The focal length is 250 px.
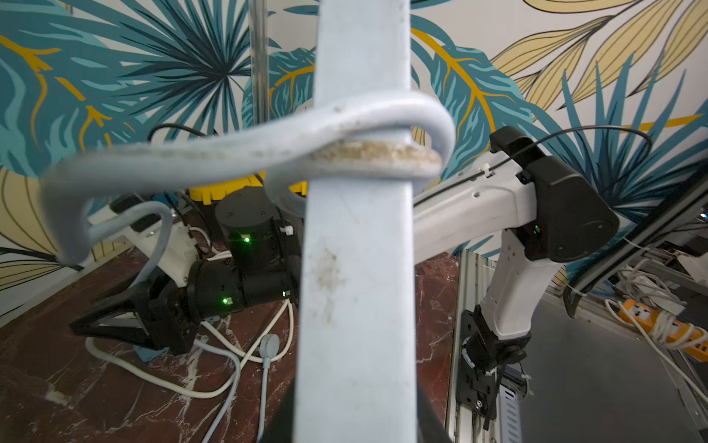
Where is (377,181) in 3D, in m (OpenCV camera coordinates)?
(0.006, -0.009, 0.063)

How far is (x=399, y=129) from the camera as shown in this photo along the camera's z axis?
0.064m

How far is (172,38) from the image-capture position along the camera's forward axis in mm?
503

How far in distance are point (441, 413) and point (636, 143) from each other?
72.0cm

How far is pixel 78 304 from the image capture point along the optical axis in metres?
0.434

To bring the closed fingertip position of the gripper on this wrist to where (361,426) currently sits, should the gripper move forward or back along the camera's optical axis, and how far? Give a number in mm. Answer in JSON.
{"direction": "back", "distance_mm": 41}

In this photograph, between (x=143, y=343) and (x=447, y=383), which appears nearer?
(x=143, y=343)

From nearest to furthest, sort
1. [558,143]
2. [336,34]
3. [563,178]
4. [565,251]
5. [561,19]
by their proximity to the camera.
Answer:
[336,34]
[563,178]
[565,251]
[561,19]
[558,143]

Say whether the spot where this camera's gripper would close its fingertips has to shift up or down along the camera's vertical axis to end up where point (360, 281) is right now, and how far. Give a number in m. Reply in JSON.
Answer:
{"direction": "up", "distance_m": 0.037}

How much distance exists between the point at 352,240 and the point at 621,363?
887 millimetres

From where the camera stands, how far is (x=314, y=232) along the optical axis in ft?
0.201

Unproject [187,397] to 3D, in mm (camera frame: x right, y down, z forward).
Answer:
(-253, 253, 378)

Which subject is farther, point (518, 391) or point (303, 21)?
point (303, 21)

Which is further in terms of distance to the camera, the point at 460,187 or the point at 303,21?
the point at 303,21

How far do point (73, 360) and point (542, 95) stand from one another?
93.8cm

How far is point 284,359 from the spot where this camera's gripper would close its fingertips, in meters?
0.414

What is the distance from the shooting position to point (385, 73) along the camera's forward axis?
6.5 centimetres

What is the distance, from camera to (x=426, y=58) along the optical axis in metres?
0.552

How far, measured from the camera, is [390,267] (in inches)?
2.36

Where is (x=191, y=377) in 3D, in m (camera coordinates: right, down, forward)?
(-0.260, 0.235, 0.396)

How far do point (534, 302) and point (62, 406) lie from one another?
67.0cm

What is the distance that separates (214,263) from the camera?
0.891ft

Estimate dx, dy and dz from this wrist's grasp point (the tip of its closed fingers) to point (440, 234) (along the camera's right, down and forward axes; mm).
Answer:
(89, -37, 157)

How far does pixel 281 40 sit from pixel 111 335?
0.701 meters

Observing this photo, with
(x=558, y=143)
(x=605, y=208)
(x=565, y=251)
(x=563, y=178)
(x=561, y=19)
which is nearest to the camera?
(x=563, y=178)

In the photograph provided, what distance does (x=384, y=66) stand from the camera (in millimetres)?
65

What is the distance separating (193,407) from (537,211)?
0.513 meters
